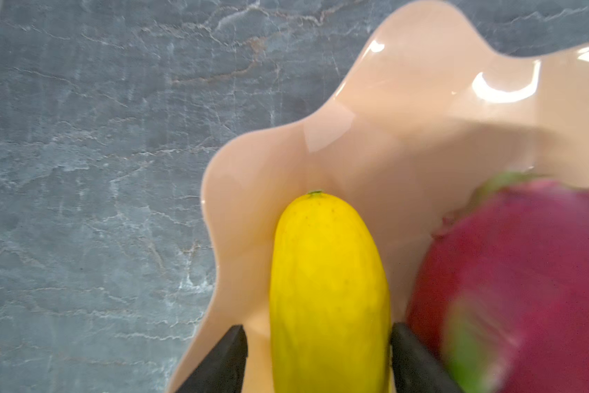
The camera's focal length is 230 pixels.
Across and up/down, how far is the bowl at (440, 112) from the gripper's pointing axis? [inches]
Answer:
2.6 in to the right; 2.9 in up.
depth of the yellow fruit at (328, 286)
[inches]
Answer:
3.3 in.
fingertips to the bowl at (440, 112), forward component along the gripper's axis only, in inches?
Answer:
2.5 in.
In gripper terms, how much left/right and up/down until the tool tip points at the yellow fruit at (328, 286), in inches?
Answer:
0.3 in to the right; 1.0 in up.
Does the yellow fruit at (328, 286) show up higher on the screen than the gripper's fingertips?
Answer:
Yes.
